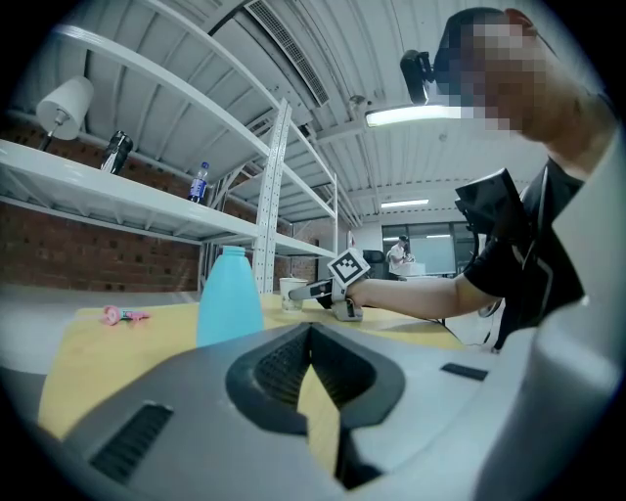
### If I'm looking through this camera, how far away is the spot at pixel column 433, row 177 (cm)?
Depth: 249.2 cm.

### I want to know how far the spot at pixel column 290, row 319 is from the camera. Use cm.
It's roughly 31.4 cm from the lens.

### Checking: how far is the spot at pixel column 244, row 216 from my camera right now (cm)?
125.6 cm, roughly.

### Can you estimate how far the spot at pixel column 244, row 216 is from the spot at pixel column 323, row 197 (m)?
Estimated: 2.158 m.

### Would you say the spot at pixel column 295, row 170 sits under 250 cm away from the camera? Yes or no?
Yes

